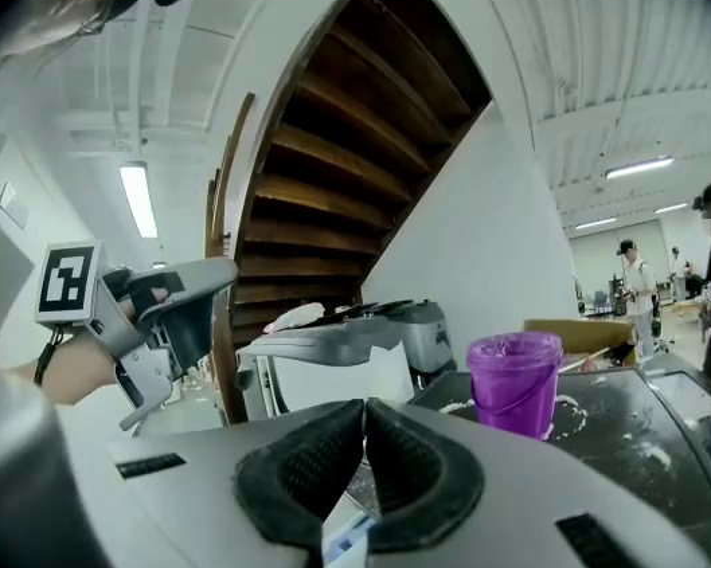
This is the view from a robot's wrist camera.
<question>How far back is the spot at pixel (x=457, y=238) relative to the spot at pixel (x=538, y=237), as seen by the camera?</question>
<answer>Roughly 39.1 cm.</answer>
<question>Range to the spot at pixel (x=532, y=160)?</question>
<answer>Roughly 102.5 cm.</answer>
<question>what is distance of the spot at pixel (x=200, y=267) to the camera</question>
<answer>Roughly 16.7 cm.</answer>
